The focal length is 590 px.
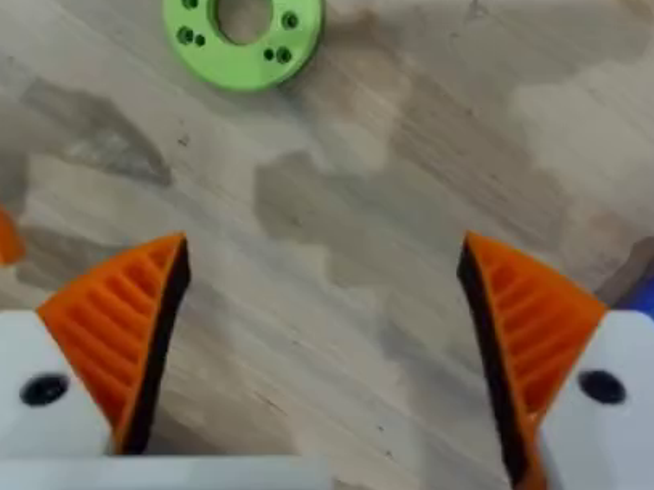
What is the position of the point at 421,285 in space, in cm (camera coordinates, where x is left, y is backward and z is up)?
(-6.3, -39.3, -2.7)

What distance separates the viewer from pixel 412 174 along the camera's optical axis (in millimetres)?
370

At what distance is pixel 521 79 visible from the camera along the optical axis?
34.7 cm

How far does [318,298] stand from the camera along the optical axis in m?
0.403

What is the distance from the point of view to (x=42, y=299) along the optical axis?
1.394 feet

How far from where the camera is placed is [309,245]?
391 millimetres

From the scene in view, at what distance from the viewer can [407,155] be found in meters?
0.366

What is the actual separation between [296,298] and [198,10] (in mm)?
193

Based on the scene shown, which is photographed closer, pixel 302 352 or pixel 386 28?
pixel 386 28

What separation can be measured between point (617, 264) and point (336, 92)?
0.682ft

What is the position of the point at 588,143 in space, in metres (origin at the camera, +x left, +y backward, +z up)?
(-0.156, -0.355, 0.061)

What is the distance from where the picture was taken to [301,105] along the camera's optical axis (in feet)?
1.187

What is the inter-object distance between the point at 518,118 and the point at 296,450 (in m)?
0.284

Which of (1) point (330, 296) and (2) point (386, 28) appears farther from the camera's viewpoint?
(1) point (330, 296)

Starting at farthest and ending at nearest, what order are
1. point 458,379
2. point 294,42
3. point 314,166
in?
point 458,379, point 314,166, point 294,42

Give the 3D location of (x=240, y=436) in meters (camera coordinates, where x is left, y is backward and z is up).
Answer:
(0.066, -0.445, -0.144)

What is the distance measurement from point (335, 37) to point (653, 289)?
0.787 ft

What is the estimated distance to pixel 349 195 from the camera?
37.8 cm

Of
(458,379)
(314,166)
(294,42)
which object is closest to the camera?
(294,42)

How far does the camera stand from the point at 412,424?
429 millimetres

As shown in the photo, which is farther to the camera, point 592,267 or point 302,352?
point 302,352

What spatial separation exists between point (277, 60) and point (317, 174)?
7.6cm

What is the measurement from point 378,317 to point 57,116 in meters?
0.251
